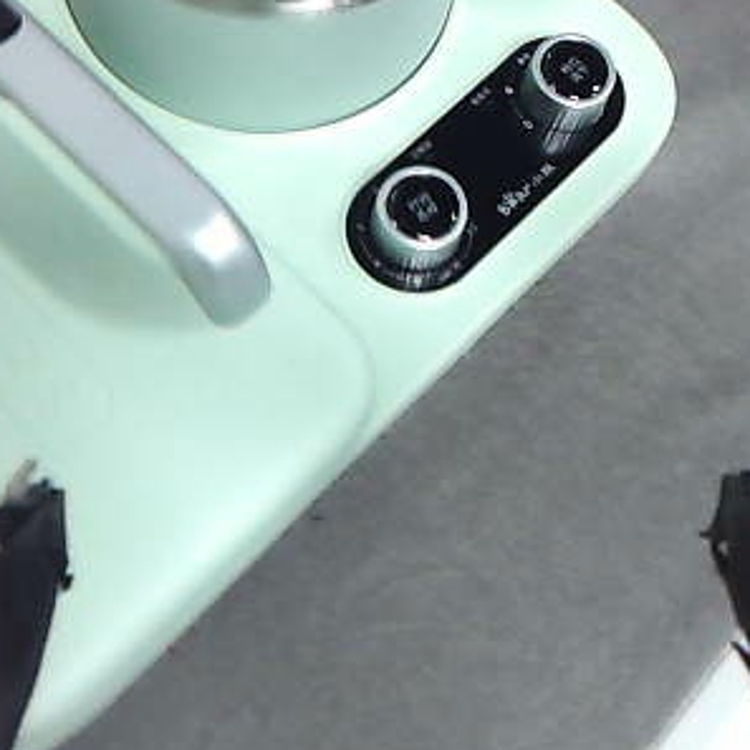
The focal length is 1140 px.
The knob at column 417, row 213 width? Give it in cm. 3.3 centimetres.
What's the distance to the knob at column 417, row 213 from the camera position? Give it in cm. 40.3 centimetres.
